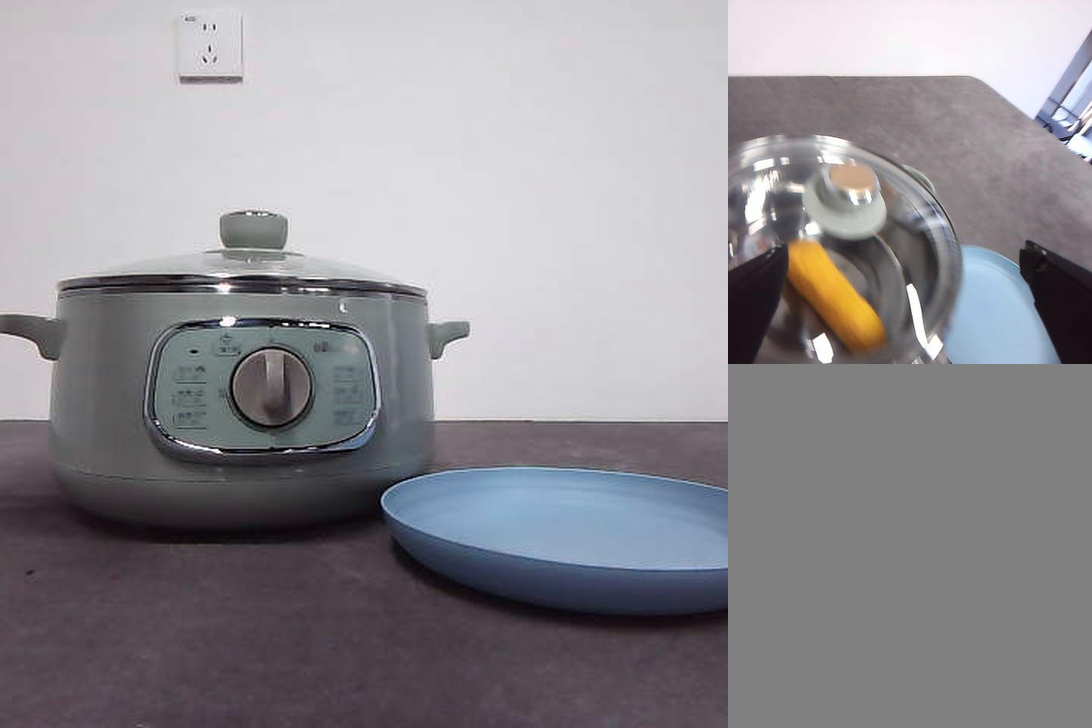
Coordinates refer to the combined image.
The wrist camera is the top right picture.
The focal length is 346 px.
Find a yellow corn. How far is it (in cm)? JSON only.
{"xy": [836, 293], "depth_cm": 31.4}
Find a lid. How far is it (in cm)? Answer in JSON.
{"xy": [748, 184], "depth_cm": 32.7}
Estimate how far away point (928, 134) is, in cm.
75.2
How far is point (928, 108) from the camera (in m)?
0.847
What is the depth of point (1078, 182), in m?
0.819
